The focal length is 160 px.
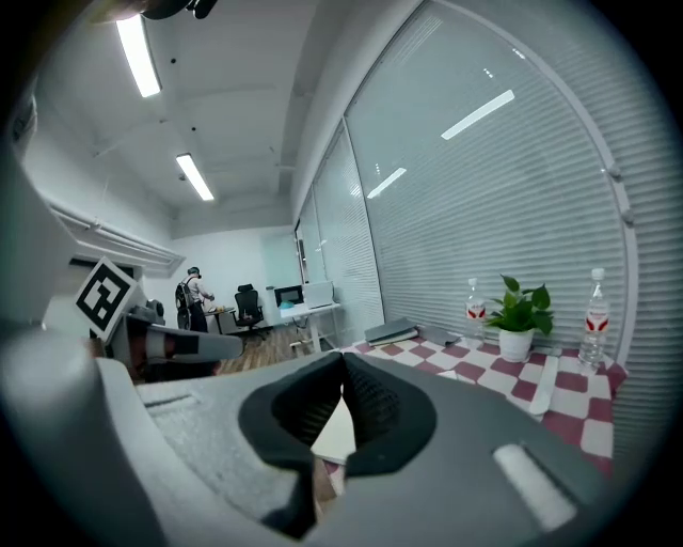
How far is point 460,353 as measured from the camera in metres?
0.42

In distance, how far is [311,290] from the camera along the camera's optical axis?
1.65 m

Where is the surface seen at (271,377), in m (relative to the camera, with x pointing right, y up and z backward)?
(-0.034, -0.049, -0.064)

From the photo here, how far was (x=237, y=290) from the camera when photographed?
129.01 inches

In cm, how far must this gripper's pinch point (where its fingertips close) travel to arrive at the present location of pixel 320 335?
288.5

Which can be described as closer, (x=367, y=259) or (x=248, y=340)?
(x=367, y=259)

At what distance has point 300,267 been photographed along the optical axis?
383.3cm

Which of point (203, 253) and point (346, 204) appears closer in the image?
point (346, 204)

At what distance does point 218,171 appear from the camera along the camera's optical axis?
236.6 centimetres

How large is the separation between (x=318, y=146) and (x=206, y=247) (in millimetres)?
3378

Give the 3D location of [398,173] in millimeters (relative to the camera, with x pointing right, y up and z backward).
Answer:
(283, 511, -727)

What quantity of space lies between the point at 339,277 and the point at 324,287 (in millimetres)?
205

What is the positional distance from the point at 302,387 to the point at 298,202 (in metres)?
3.37

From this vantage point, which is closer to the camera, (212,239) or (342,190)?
(342,190)

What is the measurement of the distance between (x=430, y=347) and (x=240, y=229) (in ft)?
13.86

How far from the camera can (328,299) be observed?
169.0 cm

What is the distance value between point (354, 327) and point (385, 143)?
144.5cm

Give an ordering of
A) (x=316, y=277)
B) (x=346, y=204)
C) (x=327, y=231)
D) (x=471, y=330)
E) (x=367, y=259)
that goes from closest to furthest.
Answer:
(x=471, y=330) → (x=367, y=259) → (x=346, y=204) → (x=327, y=231) → (x=316, y=277)

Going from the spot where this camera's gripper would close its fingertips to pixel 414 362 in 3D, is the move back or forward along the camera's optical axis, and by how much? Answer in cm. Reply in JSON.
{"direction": "forward", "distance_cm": 33.9}

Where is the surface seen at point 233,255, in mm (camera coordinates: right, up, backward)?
(-2552, 405, -3313)

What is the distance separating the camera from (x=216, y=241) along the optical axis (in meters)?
3.19

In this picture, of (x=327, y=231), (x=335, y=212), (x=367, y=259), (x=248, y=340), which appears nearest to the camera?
(x=367, y=259)

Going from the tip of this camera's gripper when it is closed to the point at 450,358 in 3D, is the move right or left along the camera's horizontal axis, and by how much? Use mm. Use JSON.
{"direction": "right", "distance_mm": 338}

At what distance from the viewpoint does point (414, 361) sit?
0.45 metres

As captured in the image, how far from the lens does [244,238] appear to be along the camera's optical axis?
343.6 centimetres

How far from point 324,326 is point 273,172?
3.25 meters

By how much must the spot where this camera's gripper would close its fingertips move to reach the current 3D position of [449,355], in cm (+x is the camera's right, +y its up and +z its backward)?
(34.6, -20.8, -32.2)
